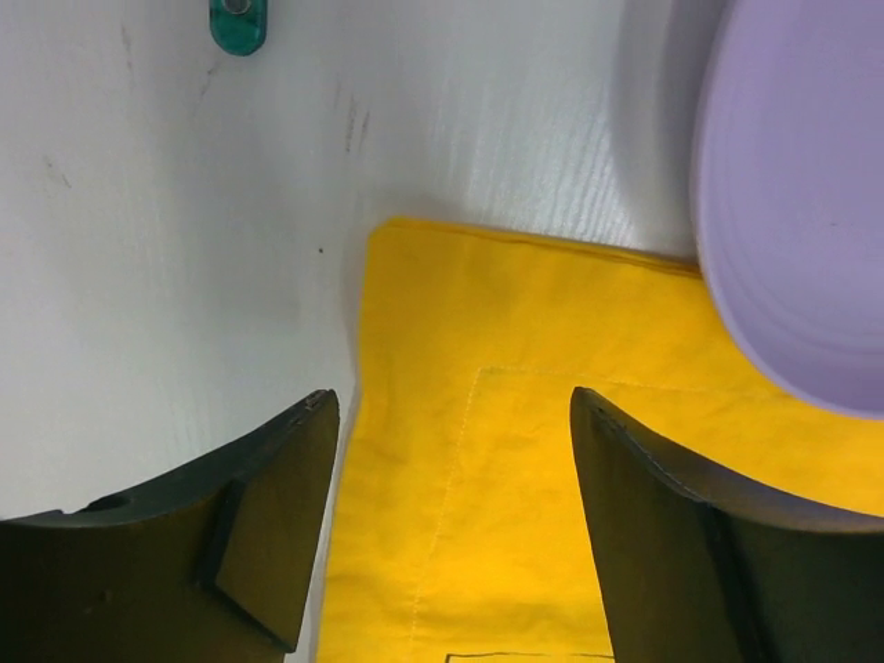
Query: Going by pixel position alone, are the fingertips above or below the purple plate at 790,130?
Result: below
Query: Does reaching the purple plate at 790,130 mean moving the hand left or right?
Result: right
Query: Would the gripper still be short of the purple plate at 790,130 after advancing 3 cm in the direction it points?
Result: yes
